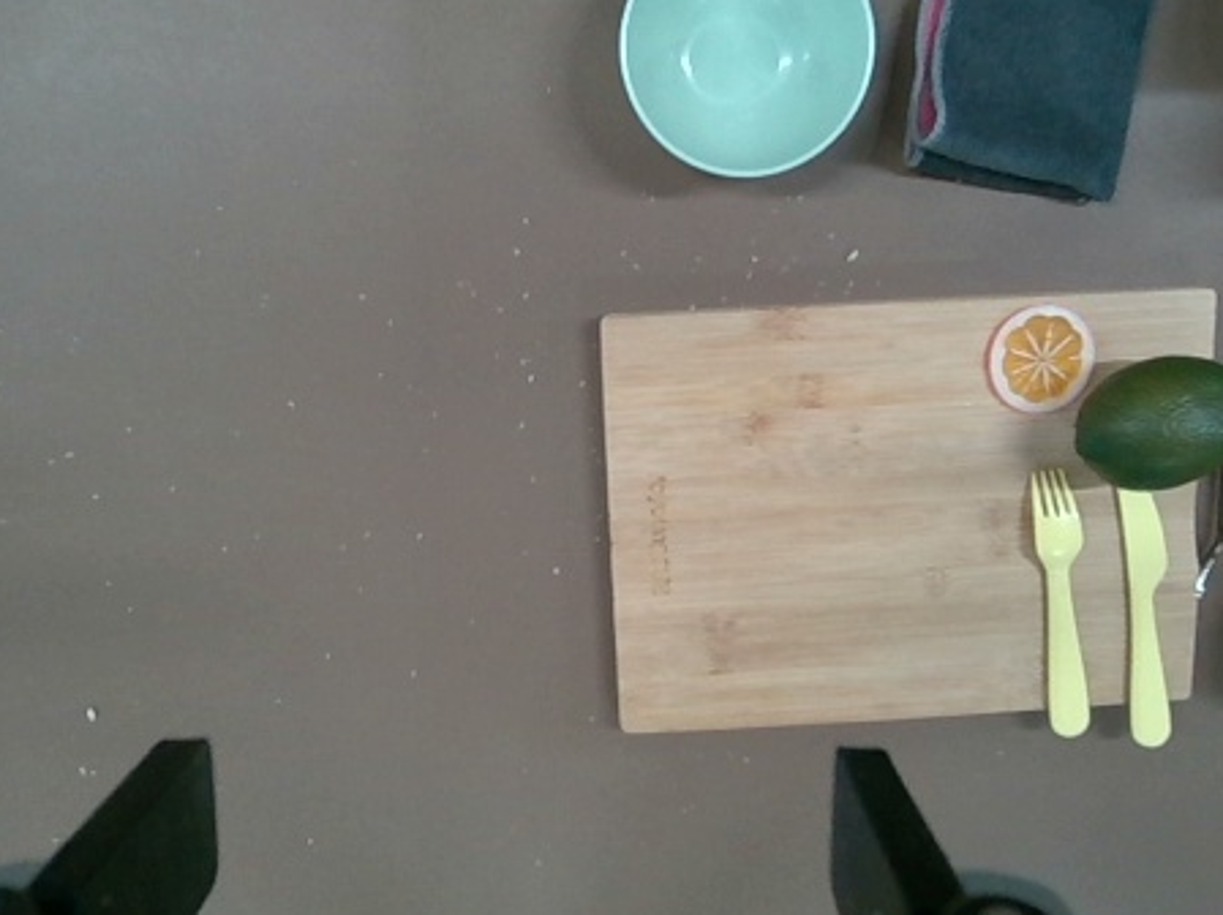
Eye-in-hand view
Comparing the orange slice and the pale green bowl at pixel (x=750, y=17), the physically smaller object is the orange slice.
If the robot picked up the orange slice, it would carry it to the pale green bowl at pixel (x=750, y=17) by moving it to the left in the frame.
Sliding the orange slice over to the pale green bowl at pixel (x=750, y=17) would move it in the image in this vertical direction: up.
